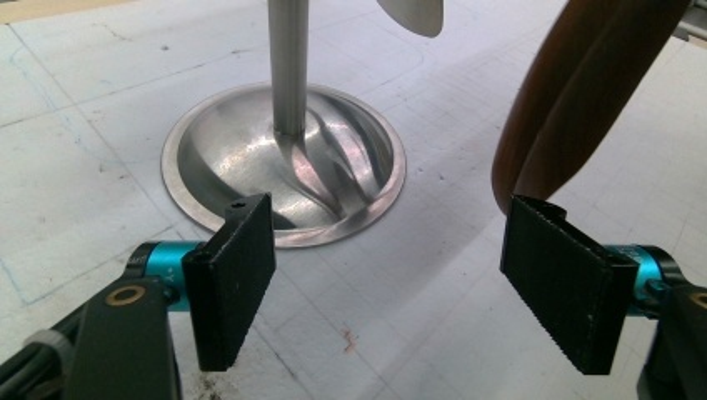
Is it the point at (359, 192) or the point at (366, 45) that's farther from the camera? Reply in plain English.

Probably the point at (366, 45).

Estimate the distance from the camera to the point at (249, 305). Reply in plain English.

I'd say 86 millimeters.

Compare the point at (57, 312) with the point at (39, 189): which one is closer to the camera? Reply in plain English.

Closer: the point at (57, 312)

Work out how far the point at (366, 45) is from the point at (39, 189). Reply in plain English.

About 265 millimeters, straight-line.

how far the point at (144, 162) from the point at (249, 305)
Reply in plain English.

Approximately 164 millimeters.

